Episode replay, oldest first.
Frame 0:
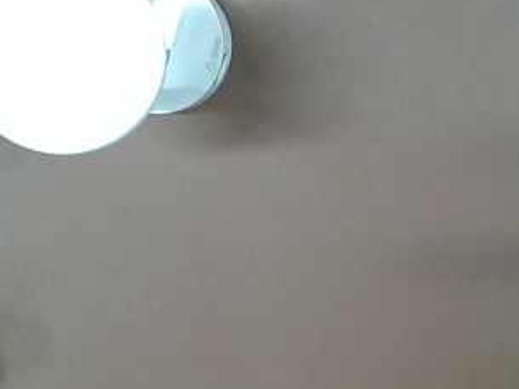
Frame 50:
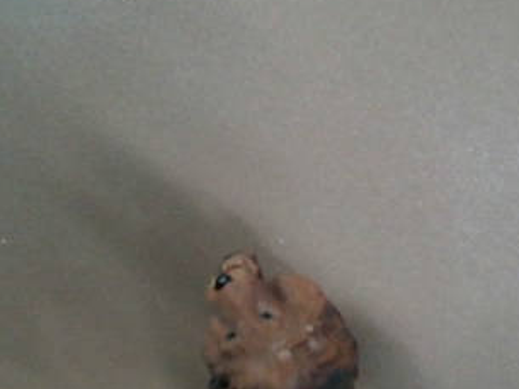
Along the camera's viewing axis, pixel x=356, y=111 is 184 millimeters out.
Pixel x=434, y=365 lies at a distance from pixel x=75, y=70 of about 132 millimeters.
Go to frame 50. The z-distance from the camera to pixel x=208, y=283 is 192 millimeters.
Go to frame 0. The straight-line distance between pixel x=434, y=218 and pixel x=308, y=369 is 196 millimeters.
